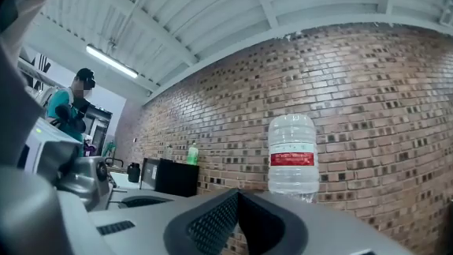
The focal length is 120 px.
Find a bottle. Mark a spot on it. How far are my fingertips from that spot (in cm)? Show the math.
Where the fingertips would meet: at (230, 184), depth ≈ 10.7 cm
Bottle: at (294, 154), depth ≈ 46.5 cm
Forward = object depth − fingertip depth = 46.5 − 10.7 = 35.8 cm
Right of the fingertips ≈ 24.1 cm
Down from the fingertips ≈ 5.6 cm
Total distance = √(forward² + right² + down²) = √(35.8² + 24.1² + 5.6²) = 43.5 cm
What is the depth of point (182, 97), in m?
1.701
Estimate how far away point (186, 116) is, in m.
1.474
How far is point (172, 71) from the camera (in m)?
2.321
